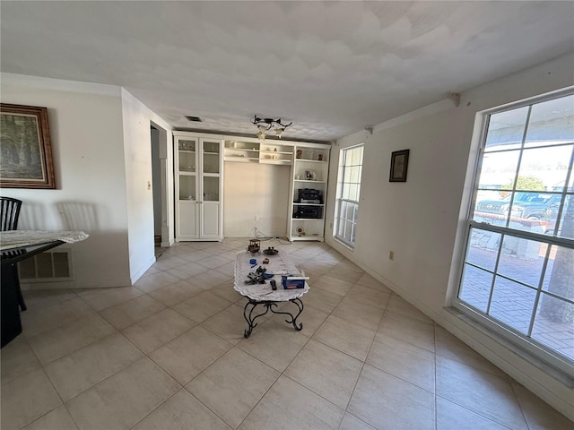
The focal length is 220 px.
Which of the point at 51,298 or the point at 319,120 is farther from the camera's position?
the point at 319,120

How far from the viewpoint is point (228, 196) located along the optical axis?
5.03 m

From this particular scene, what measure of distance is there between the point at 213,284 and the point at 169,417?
1.65 metres

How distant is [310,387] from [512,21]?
2.43m

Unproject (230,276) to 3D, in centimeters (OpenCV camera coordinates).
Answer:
(-80, 86, 313)

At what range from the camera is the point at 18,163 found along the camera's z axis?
224 centimetres

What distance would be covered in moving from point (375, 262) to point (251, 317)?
2036mm

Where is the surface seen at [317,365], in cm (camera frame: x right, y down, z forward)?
(23, 113, 168)

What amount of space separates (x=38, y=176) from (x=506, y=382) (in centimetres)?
449

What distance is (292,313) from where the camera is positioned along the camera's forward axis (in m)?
2.32

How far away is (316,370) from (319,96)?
2.50m

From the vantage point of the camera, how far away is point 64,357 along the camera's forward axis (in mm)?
1632

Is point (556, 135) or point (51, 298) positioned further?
point (51, 298)

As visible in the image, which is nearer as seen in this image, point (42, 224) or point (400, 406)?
point (400, 406)

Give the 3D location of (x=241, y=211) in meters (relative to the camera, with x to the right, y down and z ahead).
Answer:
(-1.04, -0.07, 5.15)

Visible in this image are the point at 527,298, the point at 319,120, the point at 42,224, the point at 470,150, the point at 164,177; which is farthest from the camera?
the point at 164,177

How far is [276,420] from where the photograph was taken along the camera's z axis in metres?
1.27

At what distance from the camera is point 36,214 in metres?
2.36

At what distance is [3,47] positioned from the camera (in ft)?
5.50

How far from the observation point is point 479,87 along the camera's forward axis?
1.95 metres

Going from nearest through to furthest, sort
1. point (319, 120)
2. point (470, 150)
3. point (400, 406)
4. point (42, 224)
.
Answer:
point (400, 406)
point (470, 150)
point (42, 224)
point (319, 120)

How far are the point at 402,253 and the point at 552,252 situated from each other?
4.44ft

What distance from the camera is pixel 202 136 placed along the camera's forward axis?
4.35 m
